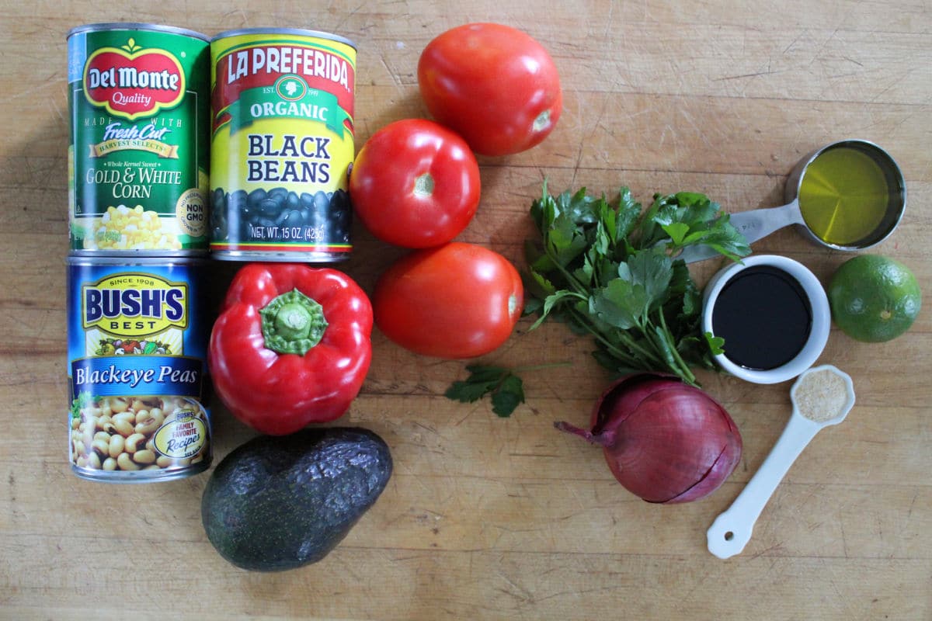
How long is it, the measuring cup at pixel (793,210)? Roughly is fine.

about 126 mm

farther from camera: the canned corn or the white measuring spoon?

the white measuring spoon

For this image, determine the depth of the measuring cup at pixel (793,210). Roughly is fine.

about 443 mm

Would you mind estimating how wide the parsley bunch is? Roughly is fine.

about 92 mm

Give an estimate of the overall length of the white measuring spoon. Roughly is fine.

about 122 mm

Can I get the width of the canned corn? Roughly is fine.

about 61 mm

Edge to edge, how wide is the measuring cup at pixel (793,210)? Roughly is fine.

about 49 mm

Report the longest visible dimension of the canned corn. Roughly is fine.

about 103 mm

